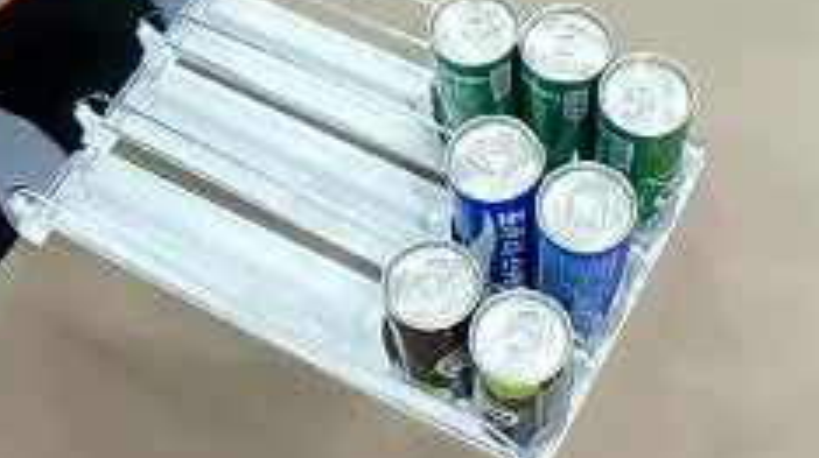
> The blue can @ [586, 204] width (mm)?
Around 44 mm.
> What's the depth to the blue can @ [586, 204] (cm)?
Around 63 cm.
